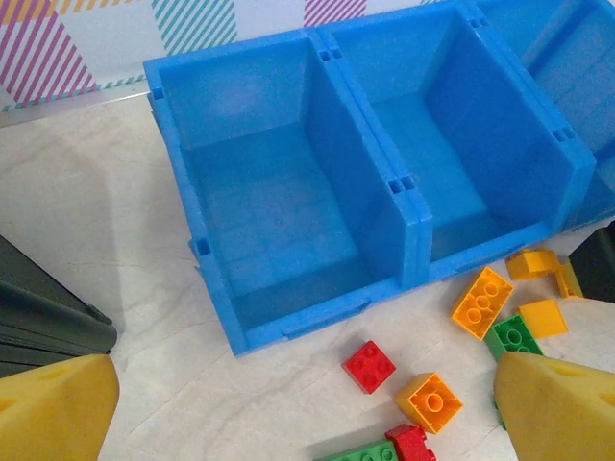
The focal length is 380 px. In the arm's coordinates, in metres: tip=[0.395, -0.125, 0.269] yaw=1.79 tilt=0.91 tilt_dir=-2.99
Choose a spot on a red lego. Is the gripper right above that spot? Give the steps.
Red lego: at (368, 367)
Spot straight below the gripper: (279, 402)
Error right in the picture ≈ 0.075 m
Error up in the picture ≈ 0.026 m
Picture right, in the arm's axes = (cos(yaw), sin(yaw)) = (cos(1.79), sin(1.79)) = (-0.217, 0.976)
Picture up, in the arm's axes = (-sin(yaw), cos(yaw)) = (-0.976, -0.217)
Move = error right × picture right + error up × picture up = 0.075 × (-0.217, 0.976) + 0.026 × (-0.976, -0.217) = (-0.042, 0.068) m
New position = tip + move = (0.395, -0.125) + (-0.042, 0.068) = (0.353, -0.057) m
Distance to move = √((-0.042)² + 0.068²) = 0.080 m
Lined up (within 0.02 m)? 0.080 ≥ 0.02, so no
